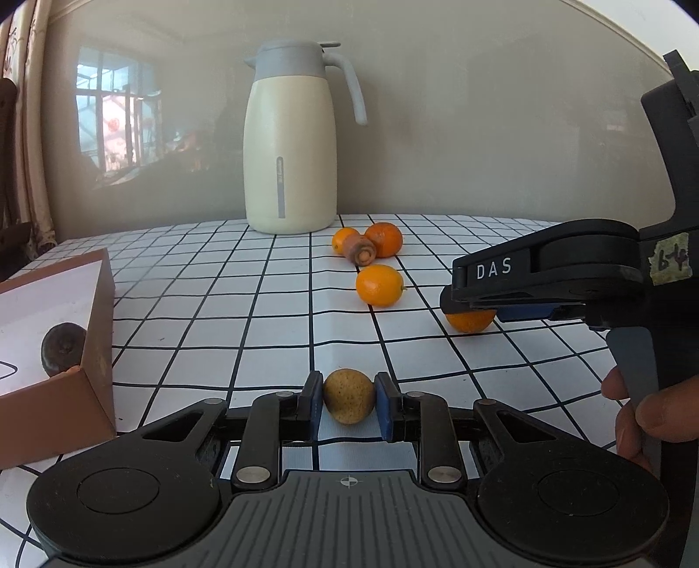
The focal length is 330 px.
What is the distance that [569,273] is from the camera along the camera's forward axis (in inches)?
3.04

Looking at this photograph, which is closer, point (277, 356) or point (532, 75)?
point (277, 356)

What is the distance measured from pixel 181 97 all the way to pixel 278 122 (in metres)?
0.251

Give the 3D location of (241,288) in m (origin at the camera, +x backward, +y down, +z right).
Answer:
(-0.287, -0.012, -0.098)

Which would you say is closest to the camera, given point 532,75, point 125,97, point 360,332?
point 360,332

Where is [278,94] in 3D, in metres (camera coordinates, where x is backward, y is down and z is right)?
(-0.346, -0.262, -0.090)

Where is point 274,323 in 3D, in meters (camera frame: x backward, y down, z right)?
(-0.238, 0.016, -0.056)

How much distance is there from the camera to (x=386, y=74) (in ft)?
1.488

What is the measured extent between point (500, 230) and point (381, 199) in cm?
21.2

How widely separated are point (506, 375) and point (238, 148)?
0.518 metres

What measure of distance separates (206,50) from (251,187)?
301mm

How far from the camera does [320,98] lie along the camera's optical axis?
0.367 metres

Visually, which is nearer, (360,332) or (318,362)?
(318,362)

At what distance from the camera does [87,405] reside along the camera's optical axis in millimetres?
113

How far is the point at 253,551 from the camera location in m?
0.039

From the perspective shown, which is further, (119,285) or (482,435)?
(119,285)

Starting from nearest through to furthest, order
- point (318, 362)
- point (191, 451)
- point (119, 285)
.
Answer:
point (191, 451), point (318, 362), point (119, 285)

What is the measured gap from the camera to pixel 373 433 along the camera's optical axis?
0.490 feet

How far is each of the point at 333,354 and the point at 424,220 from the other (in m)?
0.366

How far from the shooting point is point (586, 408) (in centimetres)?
15.1

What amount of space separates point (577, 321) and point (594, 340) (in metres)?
0.030

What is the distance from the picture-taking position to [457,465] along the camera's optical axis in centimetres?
6.3

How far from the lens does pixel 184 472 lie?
5.6 centimetres
